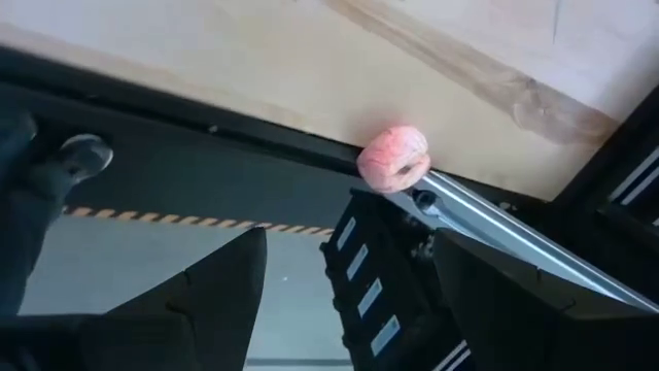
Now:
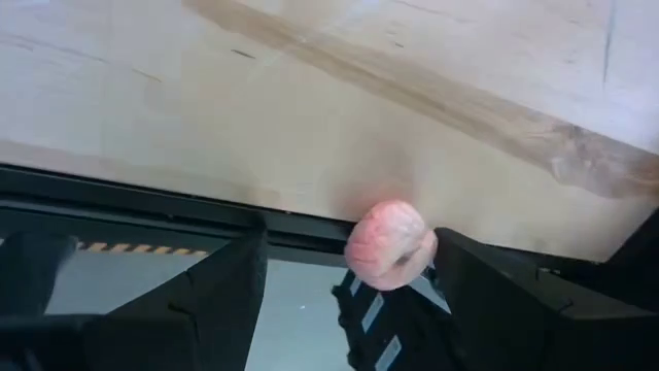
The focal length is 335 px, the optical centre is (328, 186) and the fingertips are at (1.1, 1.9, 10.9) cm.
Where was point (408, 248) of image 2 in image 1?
[412, 161]
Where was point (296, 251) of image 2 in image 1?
[310, 169]
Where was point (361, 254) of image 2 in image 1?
[377, 157]
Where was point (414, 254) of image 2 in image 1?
[414, 166]
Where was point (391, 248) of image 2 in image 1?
[400, 157]
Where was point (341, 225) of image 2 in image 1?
[350, 148]
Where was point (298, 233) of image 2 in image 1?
[314, 151]
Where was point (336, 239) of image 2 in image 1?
[345, 160]
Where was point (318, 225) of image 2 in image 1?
[332, 147]
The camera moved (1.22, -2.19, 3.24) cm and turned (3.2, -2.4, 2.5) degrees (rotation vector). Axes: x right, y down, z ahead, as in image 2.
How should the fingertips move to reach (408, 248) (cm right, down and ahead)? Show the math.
Match in image 1: (412, 161)
Lens distortion: small
With the camera's turn undone = (412, 161) rotated by (-3.2, 2.4, -2.5) degrees = (426, 176)
Disparity in y = 176 - 248 = -72 px
Pixels from centre = 176 - 186 = -10 px
Depth = (focal length · move down - pixels from centre · move ahead) / disparity = (335 · (-2.19) - (-10) · 3.24) / (-72) = (-733.65 - (-32.4)) / (-72) = -701.25 / (-72) = 9.7 cm
Right of the camera = (x - centre x) · depth / focal length = (408 - 328) · 9.7 / 335 = 2.3 cm
Down from the camera = (y - centre y) · depth / focal length = (248 - 186) · 9.7 / 335 = 1.8 cm
Offset = (right, down, depth) - fingertips = (2.3, 1.8, 9.7) - (1.1, 1.9, 10.9) = (1.2, -0.1, -1.2) cm
Between the fingers? yes
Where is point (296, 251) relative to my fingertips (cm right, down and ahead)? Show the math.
Match in image 1: (310, 169)
Lens distortion: small
With the camera's turn undone = (310, 169) rotated by (-3.2, 2.4, -2.5) degrees = (324, 188)
Disparity in y = 188 - 251 = -63 px
Pixels from centre = 188 - 186 = 2 px
Depth = (focal length · move down - pixels from centre · move ahead) / disparity = (335 · (-2.19) - 2 · 3.24) / (-63) = (-733.65 - 6.48) / (-63) = -740.13 / (-63) = 11.7 cm
Right of the camera = (x - centre x) · depth / focal length = (296 - 328) · 11.7 / 335 = -1.1 cm
Down from the camera = (y - centre y) · depth / focal length = (251 - 186) · 11.7 / 335 = 2.3 cm
Offset = (right, down, depth) - fingertips = (-1.1, 2.3, 11.7) - (1.1, 1.9, 10.9) = (-2.2, 0.4, 0.8) cm
Between the fingers? maybe
